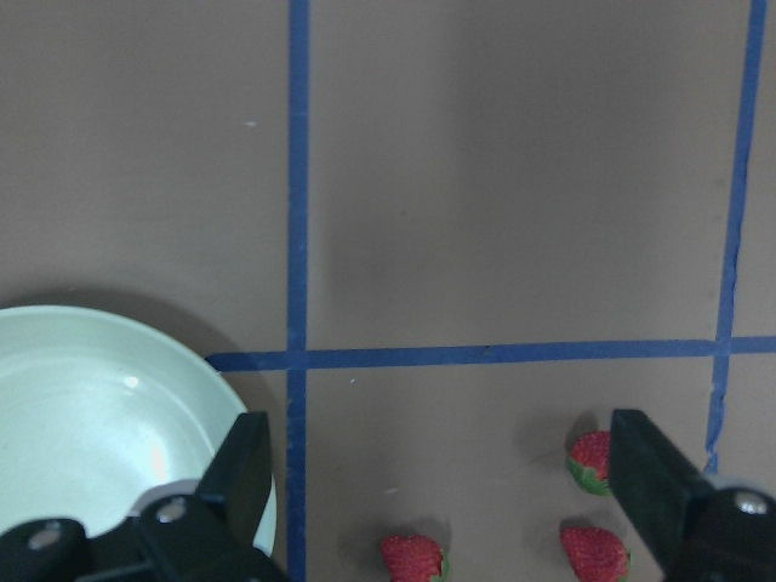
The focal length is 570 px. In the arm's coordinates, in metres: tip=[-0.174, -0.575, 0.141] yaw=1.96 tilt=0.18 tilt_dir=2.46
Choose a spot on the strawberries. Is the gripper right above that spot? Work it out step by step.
Strawberries: pixel (591, 460)
Spot straight below the gripper: (384, 333)
Error right in the image ≈ 0.105 m
Error up in the image ≈ -0.068 m
Image right, in the arm's axes = (cos(yaw), sin(yaw)) = (cos(1.96), sin(1.96)) = (-0.379, 0.925)
Image up, in the arm's axes = (-sin(yaw), cos(yaw)) = (-0.925, -0.379)
Move = error right × image right + error up × image up = 0.105 × (-0.379, 0.925) + (-0.068) × (-0.925, -0.379) = (0.023, 0.123) m
Target = tip + move = (-0.174, -0.575) + (0.023, 0.123) = (-0.151, -0.452) m
Length of the move = √(0.023² + 0.123²) = 0.125 m
Lined up (within 0.02 m)? 0.125 ≥ 0.02, so no
